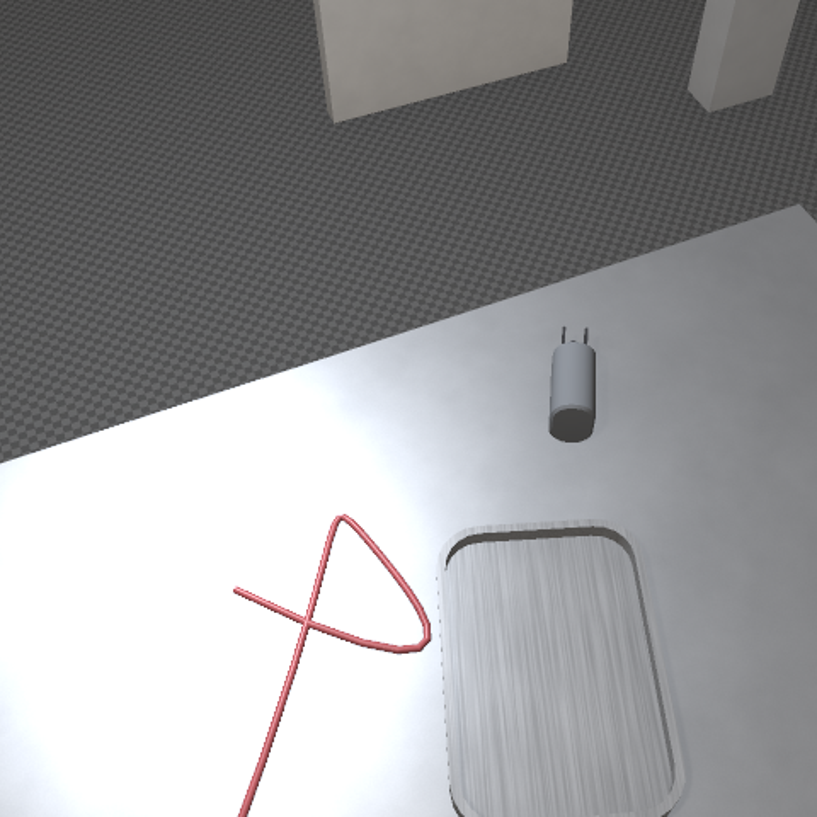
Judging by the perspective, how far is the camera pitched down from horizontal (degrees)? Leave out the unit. 53
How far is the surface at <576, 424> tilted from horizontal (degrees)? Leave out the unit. 90
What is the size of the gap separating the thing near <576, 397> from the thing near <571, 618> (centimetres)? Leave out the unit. 5.4
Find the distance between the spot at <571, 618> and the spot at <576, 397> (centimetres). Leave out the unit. 11.7
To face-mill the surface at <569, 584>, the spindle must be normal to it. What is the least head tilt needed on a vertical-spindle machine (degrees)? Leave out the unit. 0
